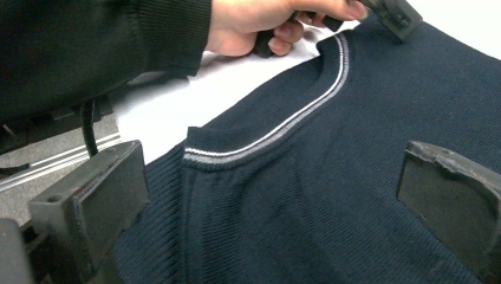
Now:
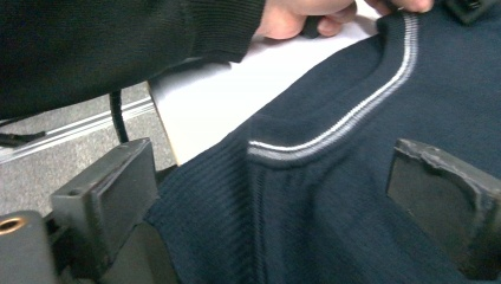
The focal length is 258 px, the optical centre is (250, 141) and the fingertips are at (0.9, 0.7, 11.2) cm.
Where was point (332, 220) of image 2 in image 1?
[255, 214]
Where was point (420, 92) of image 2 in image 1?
[347, 104]
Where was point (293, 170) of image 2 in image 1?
[222, 172]
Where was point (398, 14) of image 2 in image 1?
[334, 38]
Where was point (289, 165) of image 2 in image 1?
[218, 168]
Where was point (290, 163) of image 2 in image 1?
[219, 166]
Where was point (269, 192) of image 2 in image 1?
[198, 190]
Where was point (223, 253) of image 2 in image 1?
[153, 246]
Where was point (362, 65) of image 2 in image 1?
[301, 82]
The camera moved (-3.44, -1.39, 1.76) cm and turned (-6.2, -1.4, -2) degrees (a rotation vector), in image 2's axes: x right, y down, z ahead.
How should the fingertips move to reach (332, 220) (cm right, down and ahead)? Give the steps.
Match in image 1: (255, 214)
Lens distortion: small
Corrected for the turn = (255, 214) rotated by (6.2, 1.4, 2) degrees = (259, 185)
Shift in x = 259 - 332 = -73 px
Pixels from centre = 259 - 250 = 9 px
Depth = (focal length * move right - pixels from centre * move ahead) / shift = (258 * (-3.44) - 9 * 1.76) / (-73) = (-887.52 - 15.84) / (-73) = -903.36 / (-73) = 12.4 cm
Right of the camera = (x - centre x) * depth / focal length = (332 - 250) * 12.4 / 258 = 3.9 cm
Down from the camera = (y - centre y) * depth / focal length = (220 - 141) * 12.4 / 258 = 3.8 cm
Offset = (right, down, depth) - fingertips = (3.9, 3.8, 12.4) - (0.9, 0.7, 11.2) = (3.0, 3.1, 1.2) cm
Would the fingertips close on that exact spot? no
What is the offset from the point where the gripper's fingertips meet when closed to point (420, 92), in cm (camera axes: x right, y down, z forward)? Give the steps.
Match in image 1: (347, 104)
Lens distortion: small
Corrected for the turn = (347, 104) rotated by (6.2, 1.4, 2) degrees = (358, 78)
Shift in x = 358 - 420 = -62 px
Pixels from centre = 358 - 250 = 108 px
Depth = (focal length * move right - pixels from centre * move ahead) / shift = (258 * (-3.44) - 108 * 1.76) / (-62) = (-887.52 - 190.08) / (-62) = -1077.6 / (-62) = 17.4 cm
Right of the camera = (x - centre x) * depth / focal length = (420 - 250) * 17.4 / 258 = 11.5 cm
Down from the camera = (y - centre y) * depth / focal length = (92 - 141) * 17.4 / 258 = -3.3 cm
Offset = (right, down, depth) - fingertips = (11.5, -3.3, 17.4) - (0.9, 0.7, 11.2) = (10.6, -4.0, 6.2) cm
Would the fingertips close on that exact spot? no
